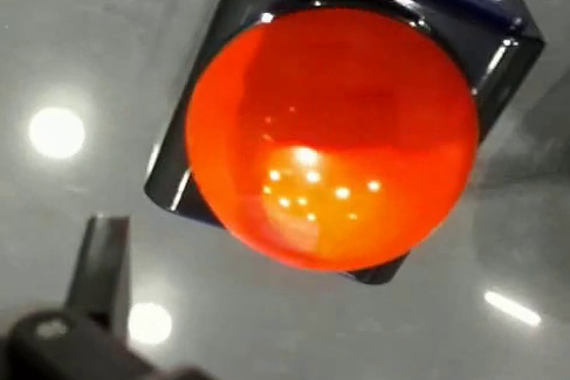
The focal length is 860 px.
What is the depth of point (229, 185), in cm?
25.7
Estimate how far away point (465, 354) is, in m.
0.42
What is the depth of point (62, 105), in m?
0.37
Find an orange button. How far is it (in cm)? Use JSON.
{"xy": [331, 129], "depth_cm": 24.2}
